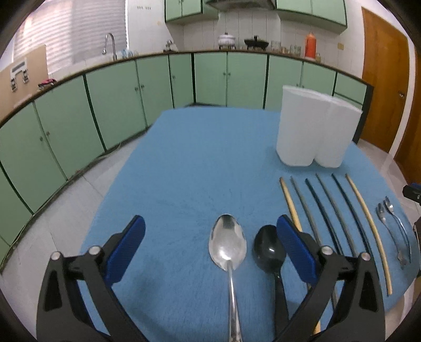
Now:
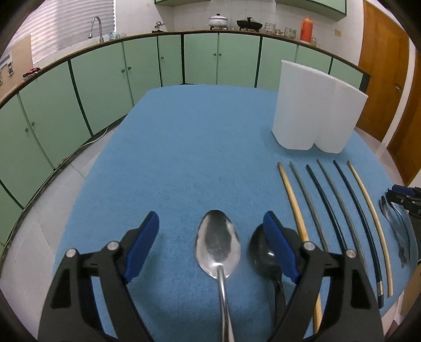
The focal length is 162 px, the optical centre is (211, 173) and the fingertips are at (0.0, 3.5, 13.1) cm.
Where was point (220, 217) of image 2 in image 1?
[230, 220]
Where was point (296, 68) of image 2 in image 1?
[294, 93]
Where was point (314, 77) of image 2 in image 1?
[311, 101]
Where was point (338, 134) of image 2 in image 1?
[335, 150]
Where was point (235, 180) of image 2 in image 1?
[242, 192]
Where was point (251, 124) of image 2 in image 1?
[257, 144]
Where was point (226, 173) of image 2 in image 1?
[234, 186]
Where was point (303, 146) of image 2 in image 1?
[304, 162]
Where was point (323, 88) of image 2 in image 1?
[319, 110]
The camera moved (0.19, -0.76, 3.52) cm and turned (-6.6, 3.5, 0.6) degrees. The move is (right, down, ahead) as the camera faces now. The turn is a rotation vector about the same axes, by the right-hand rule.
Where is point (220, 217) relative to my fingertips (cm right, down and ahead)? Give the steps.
In image 1: (230, 220)
Lens distortion: small
Without the rotation = (230, 220) rotated by (6.6, -3.5, -0.6) degrees = (220, 200)
Disparity in y = 200 - 217 = -17 px
Pixels from centre = 200 - 173 = 27 px
Depth = (focal length · move down - pixels from centre · move ahead) / disparity = (162 · (-0.76) - 27 · 3.52) / (-17) = (-123.12 - 95.04) / (-17) = -218.16 / (-17) = 12.8 cm
Right of the camera = (x - centre x) · depth / focal length = (220 - 211) · 12.8 / 162 = 0.7 cm
Down from the camera = (y - centre y) · depth / focal length = (217 - 173) · 12.8 / 162 = 3.5 cm
Offset = (right, down, depth) - fingertips = (0.7, 3.5, 12.8) - (0.0, 3.5, 13.1) = (0.7, 0.0, -0.3) cm
Would the fingertips close on that exact spot? yes
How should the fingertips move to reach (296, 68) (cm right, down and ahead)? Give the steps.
In image 1: (294, 93)
Lens distortion: too large to triangulate
Estimated depth ≈ 14.7 cm
Right of the camera ≈ 10.3 cm
Down from the camera ≈ -12.9 cm
Offset = (right, down, depth) - fingertips = (10.3, -12.9, 14.7) - (0.0, 3.5, 13.1) = (10.3, -16.4, 1.6) cm
Would the fingertips close on that exact spot? no
